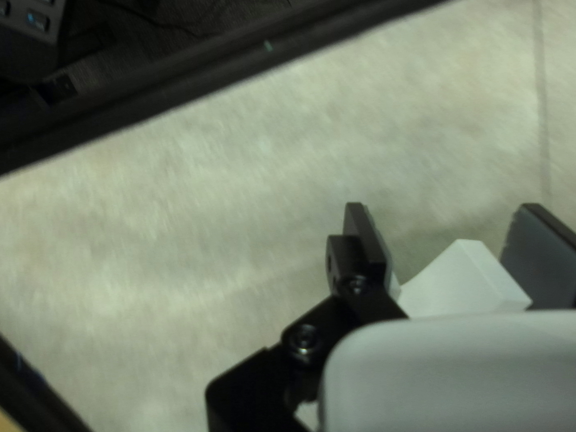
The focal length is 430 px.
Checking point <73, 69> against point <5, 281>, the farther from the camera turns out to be point <73, 69>.
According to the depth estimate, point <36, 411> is 25.5 cm from the camera.
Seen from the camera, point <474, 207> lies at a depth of 21.7 cm.
